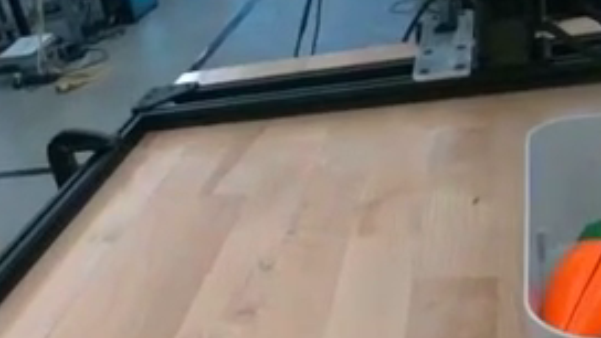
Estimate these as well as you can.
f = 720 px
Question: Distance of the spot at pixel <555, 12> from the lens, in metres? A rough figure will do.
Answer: approximately 0.69 m

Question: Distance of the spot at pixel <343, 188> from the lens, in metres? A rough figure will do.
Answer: approximately 0.57 m

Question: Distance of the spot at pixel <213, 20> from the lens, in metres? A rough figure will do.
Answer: approximately 4.25 m

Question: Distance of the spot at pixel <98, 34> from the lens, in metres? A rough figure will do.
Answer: approximately 4.53 m

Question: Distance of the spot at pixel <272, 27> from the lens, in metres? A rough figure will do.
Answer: approximately 3.77 m

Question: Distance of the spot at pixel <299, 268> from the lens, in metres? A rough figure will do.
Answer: approximately 0.48 m

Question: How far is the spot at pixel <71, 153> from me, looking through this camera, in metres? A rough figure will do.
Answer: approximately 0.70 m

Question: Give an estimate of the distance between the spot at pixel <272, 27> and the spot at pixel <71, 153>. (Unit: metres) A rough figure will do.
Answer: approximately 3.15 m

